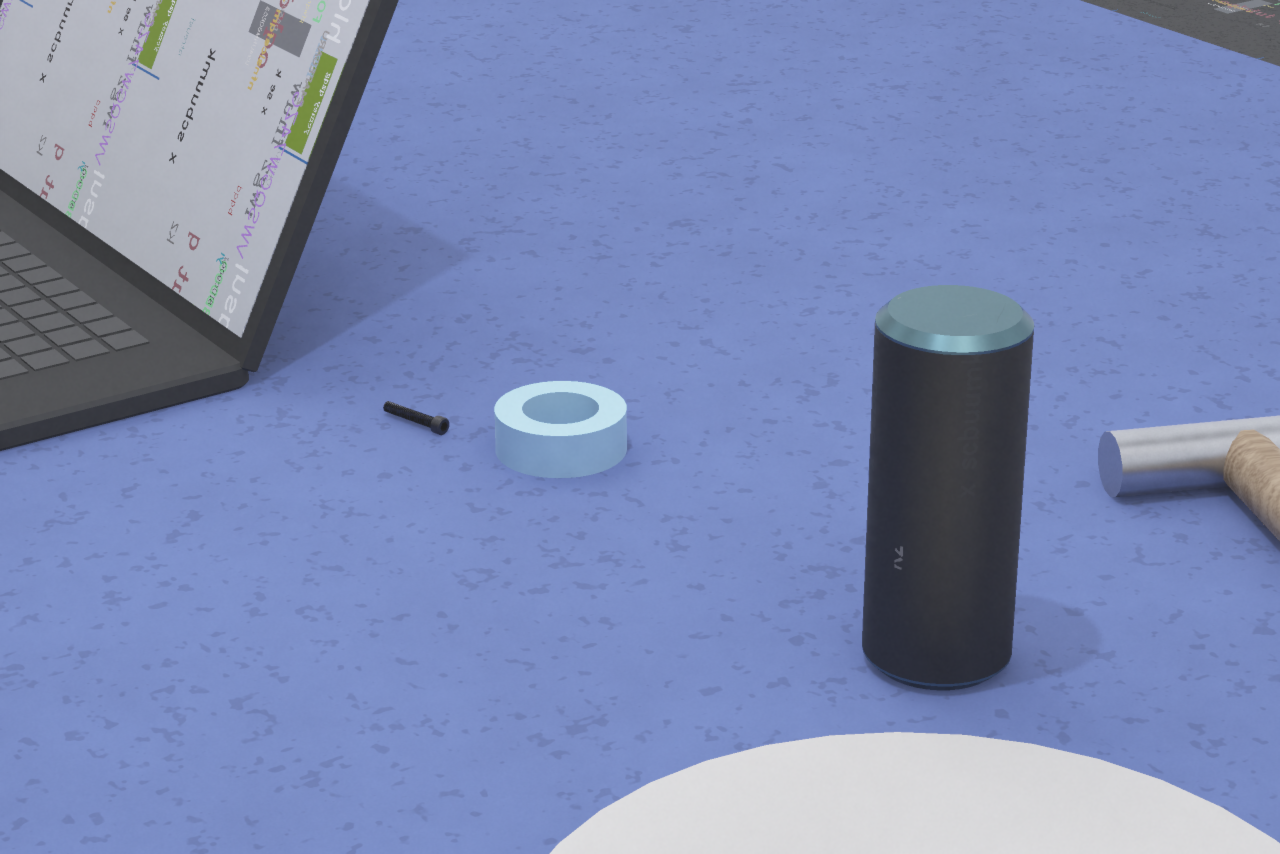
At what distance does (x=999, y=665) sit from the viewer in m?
0.906

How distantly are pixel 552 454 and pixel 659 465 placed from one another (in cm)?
4.6

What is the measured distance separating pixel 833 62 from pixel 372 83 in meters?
0.279

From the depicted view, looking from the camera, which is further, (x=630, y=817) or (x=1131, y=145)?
(x=1131, y=145)

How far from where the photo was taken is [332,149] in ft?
3.673

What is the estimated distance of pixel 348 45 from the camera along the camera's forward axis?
1119 mm

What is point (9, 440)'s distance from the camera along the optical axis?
1.079 m

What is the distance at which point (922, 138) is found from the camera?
144.5 centimetres

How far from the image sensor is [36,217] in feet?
4.259

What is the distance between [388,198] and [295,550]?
395mm

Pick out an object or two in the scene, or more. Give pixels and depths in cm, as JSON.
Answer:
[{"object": "can", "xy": [945, 484], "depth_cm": 86.6}]

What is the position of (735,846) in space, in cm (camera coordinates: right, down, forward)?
(3.0, 13.0, 80.2)

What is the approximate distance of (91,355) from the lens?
3.734 feet

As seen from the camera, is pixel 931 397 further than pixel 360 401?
No

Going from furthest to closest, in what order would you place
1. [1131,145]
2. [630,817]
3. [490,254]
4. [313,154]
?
[1131,145] → [490,254] → [313,154] → [630,817]

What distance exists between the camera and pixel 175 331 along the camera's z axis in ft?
3.823

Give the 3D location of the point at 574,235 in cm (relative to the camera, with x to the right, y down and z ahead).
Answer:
(-3.3, -9.7, 130.8)

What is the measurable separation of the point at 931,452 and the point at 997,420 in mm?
24
